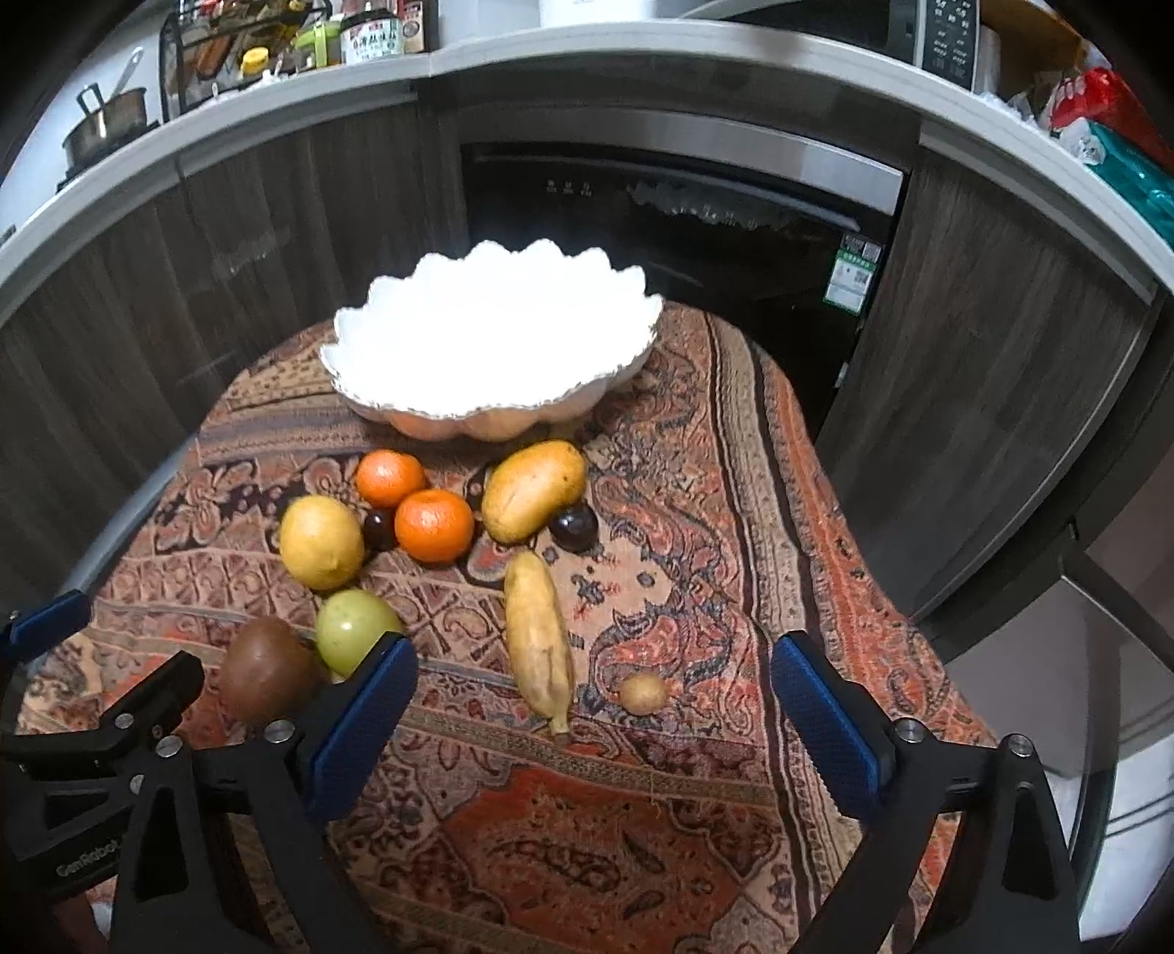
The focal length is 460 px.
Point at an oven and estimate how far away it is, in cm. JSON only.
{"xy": [682, 220], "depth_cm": 44.7}
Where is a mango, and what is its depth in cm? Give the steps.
Position in the image: (530, 492)
Endpoints: (484, 525), (579, 452)
Size in pixels = sqrt((579 - 484)^2 + (525 - 452)^2) = 120 px
Actual size ≈ 7.4 cm
Depth = focal length * actual size / size in pixels = 460 * 7.4 / 120 = 28.4 cm
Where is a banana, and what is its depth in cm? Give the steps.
Position in the image: (538, 643)
Endpoints: (506, 648), (568, 635)
Size in pixels = sqrt((568 - 506)^2 + (648 - 635)^2) = 63 px
Actual size ≈ 3.1 cm
Depth = focal length * actual size / size in pixels = 460 * 3.1 / 63 = 22.6 cm
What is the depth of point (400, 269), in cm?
59.7
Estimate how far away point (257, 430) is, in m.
0.341
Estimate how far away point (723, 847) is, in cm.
15.7
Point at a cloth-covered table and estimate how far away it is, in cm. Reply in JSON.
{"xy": [734, 514], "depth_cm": 28.7}
